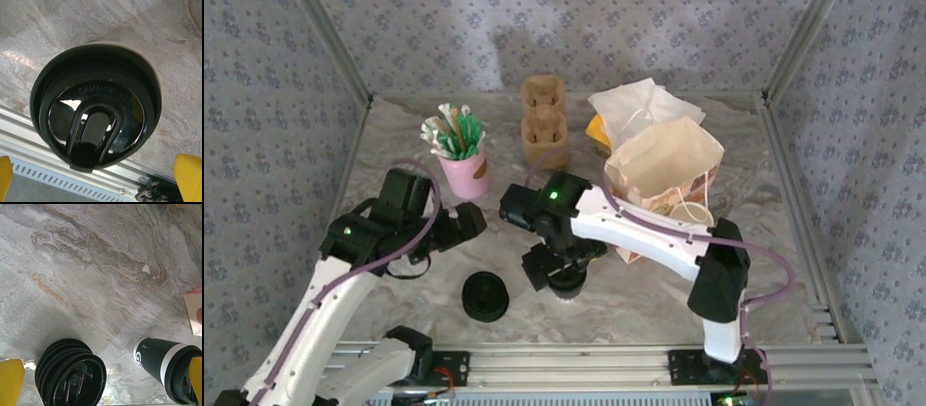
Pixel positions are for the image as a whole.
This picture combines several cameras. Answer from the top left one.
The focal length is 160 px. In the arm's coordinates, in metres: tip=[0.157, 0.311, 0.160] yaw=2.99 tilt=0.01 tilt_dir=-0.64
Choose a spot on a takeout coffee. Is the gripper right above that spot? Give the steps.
Takeout coffee: pixel (95, 105)
Going straight down, the gripper lands at: (93, 134)
Gap right in the picture ≈ 0.001 m
Gap up in the picture ≈ 0.023 m
Picture right, in the arm's axes = (cos(yaw), sin(yaw)) = (cos(2.99), sin(2.99)) = (-0.989, 0.151)
Picture up, in the arm's axes = (-sin(yaw), cos(yaw)) = (-0.151, -0.989)
Move = gap right × picture right + gap up × picture up = 0.001 × (-0.989, 0.151) + 0.023 × (-0.151, -0.989) = (-0.004, -0.023) m
Goal = tip + move = (0.157, 0.311) + (-0.004, -0.023) = (0.153, 0.288) m
Length of the move = √((-0.004)² + (-0.023)²) = 0.023 m
Lined up (within 0.02 m)? 0.023 ≥ 0.02, so no
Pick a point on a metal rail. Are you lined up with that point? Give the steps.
Metal rail: pixel (40, 151)
Going straight down, the gripper lands at: (93, 134)
Gap right in the picture ≈ -0.093 m
Gap up in the picture ≈ -0.126 m
Picture right, in the arm's axes = (cos(yaw), sin(yaw)) = (cos(2.99), sin(2.99)) = (-0.989, 0.151)
Picture up, in the arm's axes = (-sin(yaw), cos(yaw)) = (-0.151, -0.989)
Move = gap right × picture right + gap up × picture up = -0.093 × (-0.989, 0.151) + (-0.126) × (-0.151, -0.989) = (0.111, 0.111) m
Goal = tip + move = (0.157, 0.311) + (0.111, 0.111) = (0.268, 0.422) m
Length of the move = √(0.111² + 0.111²) = 0.157 m
Lined up (within 0.02 m)? 0.157 ≥ 0.02, so no
